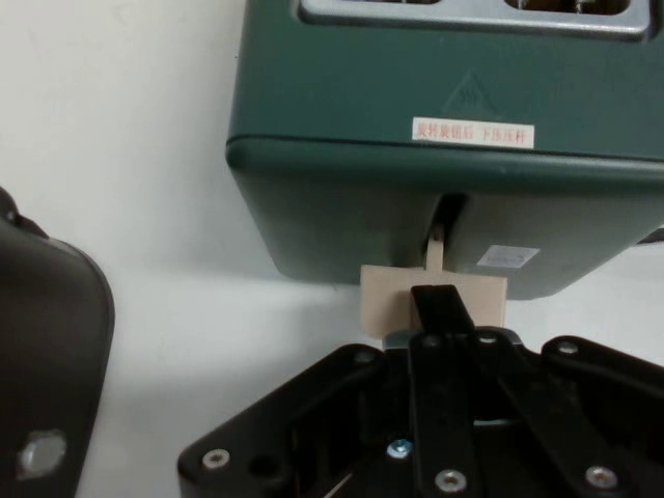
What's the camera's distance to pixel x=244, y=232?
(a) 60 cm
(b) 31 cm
(b) 31 cm
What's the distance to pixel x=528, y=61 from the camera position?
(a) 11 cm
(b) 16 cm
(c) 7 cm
(b) 16 cm
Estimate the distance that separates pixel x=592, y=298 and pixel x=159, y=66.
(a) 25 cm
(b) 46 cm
(a) 25 cm
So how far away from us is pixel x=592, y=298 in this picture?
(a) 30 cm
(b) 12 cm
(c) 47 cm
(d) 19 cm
(a) 30 cm
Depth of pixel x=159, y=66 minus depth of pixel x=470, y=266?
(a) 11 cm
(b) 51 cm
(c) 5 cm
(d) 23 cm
(a) 11 cm
